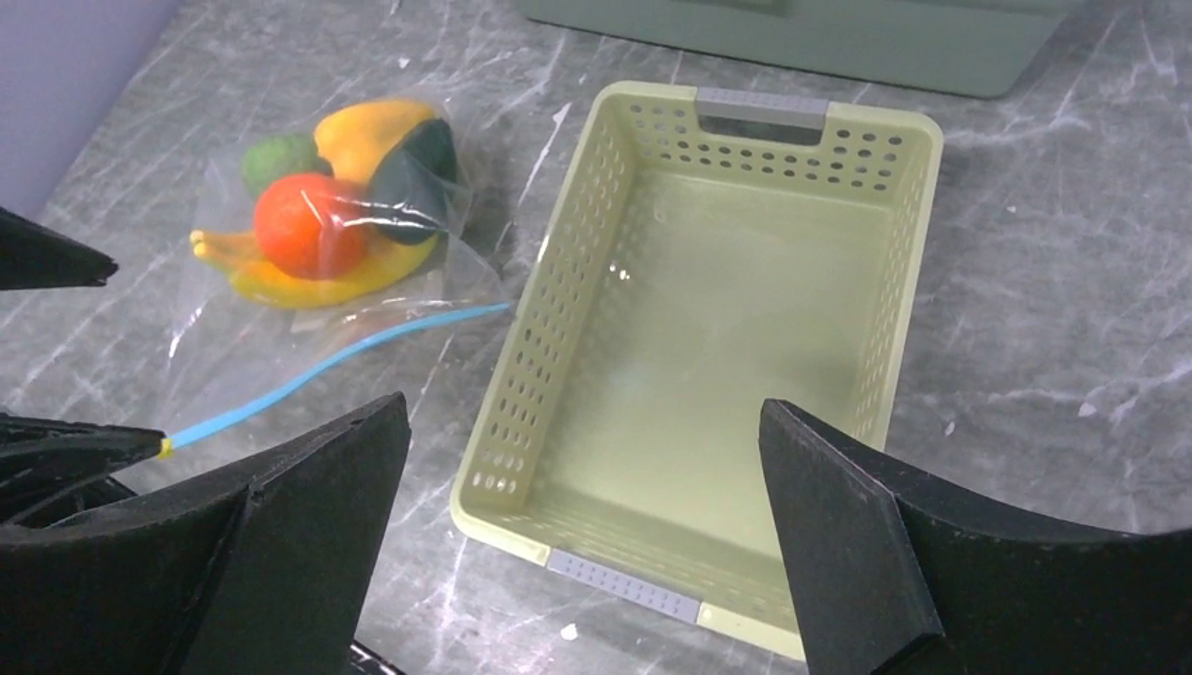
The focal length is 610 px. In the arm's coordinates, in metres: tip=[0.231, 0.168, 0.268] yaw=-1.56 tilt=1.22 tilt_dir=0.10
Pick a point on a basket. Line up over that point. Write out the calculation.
Basket: pixel (717, 298)
Where the gripper would land: (699, 496)
Gap right in the image ≈ 0.018 m
Gap up in the image ≈ 0.132 m
Image right, in the arm's axes = (cos(yaw), sin(yaw)) = (cos(-1.56), sin(-1.56)) = (0.011, -1.000)
Image up, in the arm's axes = (-sin(yaw), cos(yaw)) = (1.000, 0.011)
Move = gap right × image right + gap up × image up = 0.018 × (0.011, -1.000) + 0.132 × (1.000, 0.011) = (0.132, -0.017) m
Goal = tip + move = (0.231, 0.168) + (0.132, -0.017) = (0.363, 0.151) m
Distance to move = √(0.132² + (-0.017)²) = 0.133 m
Lined up before the move (within 0.02 m)? 0.133 ≥ 0.02, so no
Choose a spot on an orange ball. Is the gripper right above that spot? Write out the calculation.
Orange ball: pixel (308, 207)
Where the gripper would land: (699, 496)
Gap right in the image ≈ -0.242 m
Gap up in the image ≈ 0.185 m
Image right, in the arm's axes = (cos(yaw), sin(yaw)) = (cos(-1.56), sin(-1.56)) = (0.011, -1.000)
Image up, in the arm's axes = (-sin(yaw), cos(yaw)) = (1.000, 0.011)
Move = gap right × image right + gap up × image up = -0.242 × (0.011, -1.000) + 0.185 × (1.000, 0.011) = (0.182, 0.244) m
Goal = tip + move = (0.231, 0.168) + (0.182, 0.244) = (0.413, 0.412) m
Distance to move = √(0.182² + 0.244²) = 0.304 m
Lined up (within 0.02 m)? 0.304 ≥ 0.02, so no
